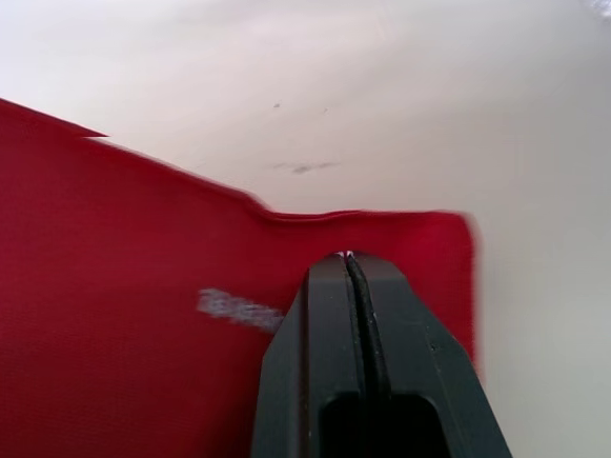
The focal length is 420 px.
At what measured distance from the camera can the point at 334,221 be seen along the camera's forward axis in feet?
0.369

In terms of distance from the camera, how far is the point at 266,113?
0.535 feet

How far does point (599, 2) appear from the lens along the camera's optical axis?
0.583 feet

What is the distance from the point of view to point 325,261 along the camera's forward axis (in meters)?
0.085

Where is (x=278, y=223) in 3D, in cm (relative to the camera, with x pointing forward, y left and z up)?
(11.1, 0.7, 0.1)

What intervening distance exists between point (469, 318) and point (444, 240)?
0.83 inches

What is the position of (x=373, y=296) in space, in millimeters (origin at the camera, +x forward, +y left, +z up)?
(69, -11, -11)

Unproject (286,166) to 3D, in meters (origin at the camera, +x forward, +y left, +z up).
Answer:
(0.137, 0.006, 0.021)

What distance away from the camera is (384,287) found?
71 mm

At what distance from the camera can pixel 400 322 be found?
64 mm

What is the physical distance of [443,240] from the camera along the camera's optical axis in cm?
10.5

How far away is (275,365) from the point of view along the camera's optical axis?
6.3 centimetres

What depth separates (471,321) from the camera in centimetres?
9.2
